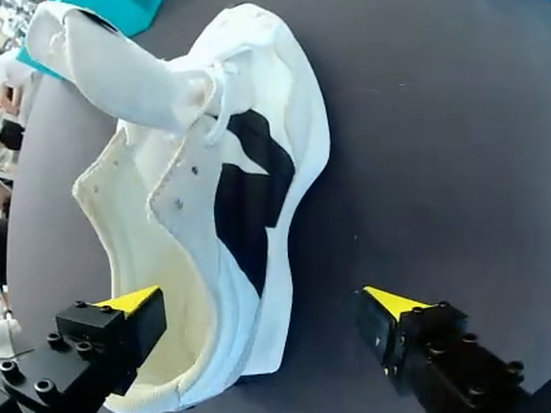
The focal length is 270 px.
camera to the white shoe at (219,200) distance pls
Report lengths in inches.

4.5 inches

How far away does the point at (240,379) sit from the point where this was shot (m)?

0.190 meters

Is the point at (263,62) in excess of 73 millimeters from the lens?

yes

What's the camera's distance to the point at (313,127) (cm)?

16.5 centimeters

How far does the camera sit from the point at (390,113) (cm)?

17.2 centimeters

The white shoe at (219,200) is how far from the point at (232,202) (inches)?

0.3 inches

